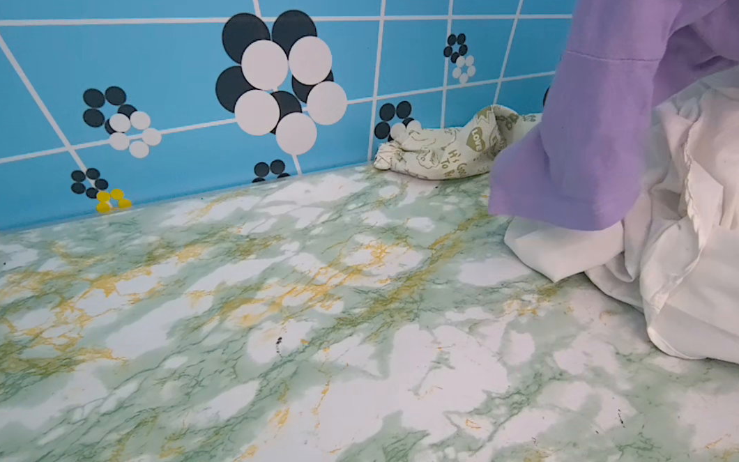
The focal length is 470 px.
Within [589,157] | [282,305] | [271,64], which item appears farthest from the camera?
[271,64]

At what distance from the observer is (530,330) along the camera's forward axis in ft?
1.380

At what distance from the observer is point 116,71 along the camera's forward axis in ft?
1.773

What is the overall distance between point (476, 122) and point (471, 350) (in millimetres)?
305

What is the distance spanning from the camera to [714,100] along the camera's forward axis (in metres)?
0.412

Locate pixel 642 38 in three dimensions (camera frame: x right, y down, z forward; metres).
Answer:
(0.183, -0.119, 0.307)

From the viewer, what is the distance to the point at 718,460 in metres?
0.323

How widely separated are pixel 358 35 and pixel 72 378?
0.472m

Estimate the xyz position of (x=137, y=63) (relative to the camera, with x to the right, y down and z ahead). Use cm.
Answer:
(-25.6, -17.4, 54.4)

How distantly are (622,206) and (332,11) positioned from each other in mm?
406

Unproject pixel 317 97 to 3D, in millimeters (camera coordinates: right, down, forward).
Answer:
(-66, -166, 634)

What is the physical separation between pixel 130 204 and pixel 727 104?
2.174ft

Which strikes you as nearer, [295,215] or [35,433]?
[35,433]

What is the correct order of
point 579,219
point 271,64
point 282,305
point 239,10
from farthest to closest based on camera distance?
1. point 271,64
2. point 239,10
3. point 282,305
4. point 579,219

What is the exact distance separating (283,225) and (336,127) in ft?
0.592

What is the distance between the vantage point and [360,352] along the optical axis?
1.335ft

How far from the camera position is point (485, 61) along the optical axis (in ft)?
2.276

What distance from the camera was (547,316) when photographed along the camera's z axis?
0.435m

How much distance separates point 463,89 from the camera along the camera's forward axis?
70.6 centimetres

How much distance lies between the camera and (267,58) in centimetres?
58.9

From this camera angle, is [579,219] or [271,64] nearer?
[579,219]

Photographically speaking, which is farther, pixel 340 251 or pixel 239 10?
pixel 239 10

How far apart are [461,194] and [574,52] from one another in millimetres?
271
